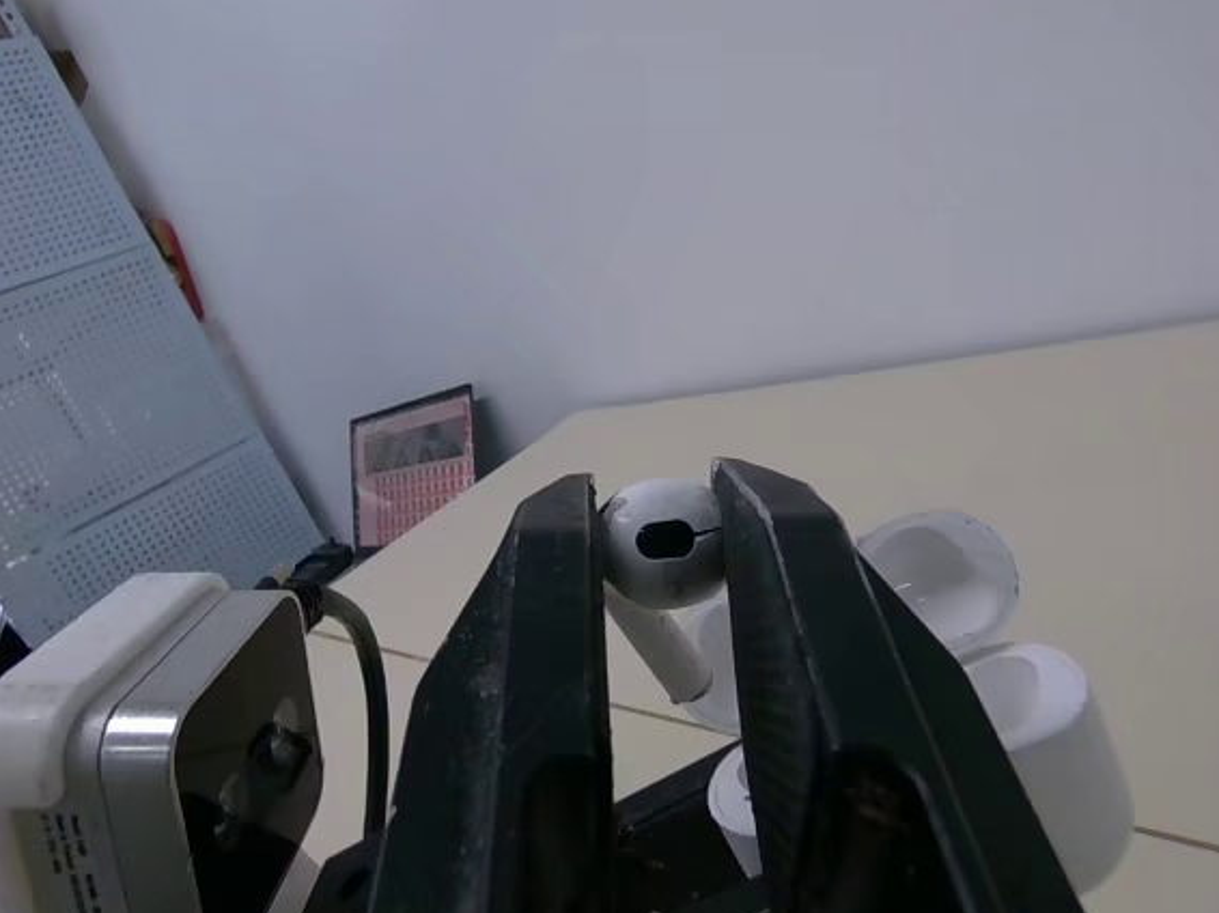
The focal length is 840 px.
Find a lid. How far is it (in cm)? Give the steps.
Position in the image: (950, 565)
Edges: (904, 517), (1002, 623)
Apparent span = √((1002 - 904)² + (623 - 517)²) = 144 px
True span ≈ 1.8 cm
Depth = focal length · true span / apparent span = 840 · 1.8 / 144 = 10.5 cm
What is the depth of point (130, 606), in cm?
12.1
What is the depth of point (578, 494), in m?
0.088
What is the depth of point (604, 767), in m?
0.060
